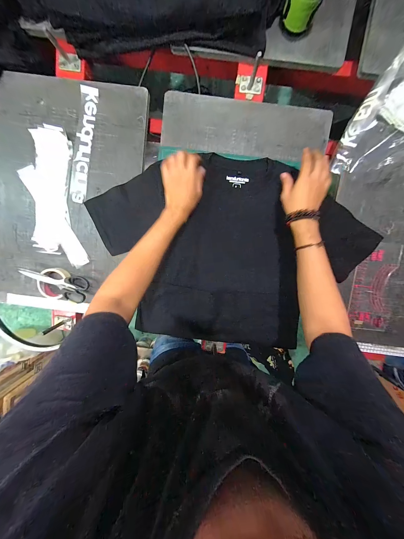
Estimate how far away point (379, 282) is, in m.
0.532
